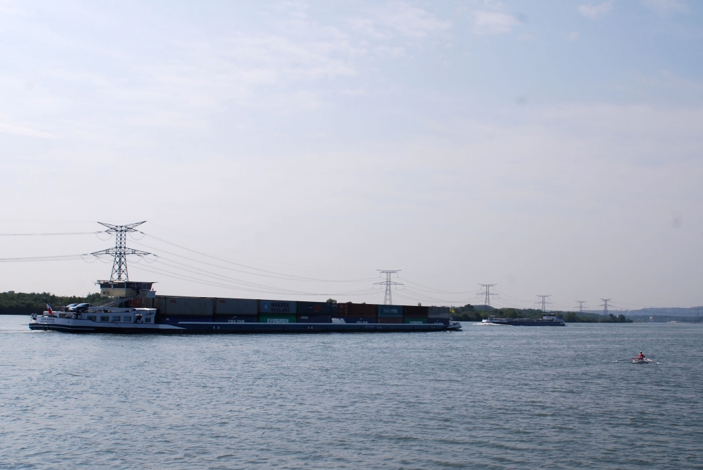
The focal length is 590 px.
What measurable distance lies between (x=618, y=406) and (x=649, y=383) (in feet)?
44.5

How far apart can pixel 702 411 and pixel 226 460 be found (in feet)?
95.9

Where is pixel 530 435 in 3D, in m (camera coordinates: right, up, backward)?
(8.71, -9.76, -28.59)

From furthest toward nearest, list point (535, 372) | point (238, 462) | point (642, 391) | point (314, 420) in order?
point (535, 372)
point (642, 391)
point (314, 420)
point (238, 462)

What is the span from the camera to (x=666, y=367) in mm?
60906

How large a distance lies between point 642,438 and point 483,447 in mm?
8691

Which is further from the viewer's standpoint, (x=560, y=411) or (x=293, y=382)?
(x=293, y=382)

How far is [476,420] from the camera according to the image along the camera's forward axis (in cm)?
3144

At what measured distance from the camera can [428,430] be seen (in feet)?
95.8

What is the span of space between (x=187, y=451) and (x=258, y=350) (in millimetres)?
44717

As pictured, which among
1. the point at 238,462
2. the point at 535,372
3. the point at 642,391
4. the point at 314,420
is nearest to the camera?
the point at 238,462

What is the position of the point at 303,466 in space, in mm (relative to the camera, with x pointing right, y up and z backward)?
(-1884, -9161, -23188)

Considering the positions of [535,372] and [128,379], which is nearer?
[128,379]

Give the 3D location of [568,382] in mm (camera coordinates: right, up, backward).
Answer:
(17365, -11796, -46938)

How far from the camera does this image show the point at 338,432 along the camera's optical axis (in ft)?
94.2

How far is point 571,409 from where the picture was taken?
35312 millimetres

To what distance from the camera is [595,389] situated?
43.5m

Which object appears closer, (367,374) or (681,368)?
(367,374)

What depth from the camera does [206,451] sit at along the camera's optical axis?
82.3 ft

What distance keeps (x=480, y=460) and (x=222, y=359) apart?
39.0 meters

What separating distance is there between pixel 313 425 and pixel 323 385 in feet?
42.8

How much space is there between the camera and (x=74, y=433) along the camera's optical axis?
1088 inches

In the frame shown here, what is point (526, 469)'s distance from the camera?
23.1 metres
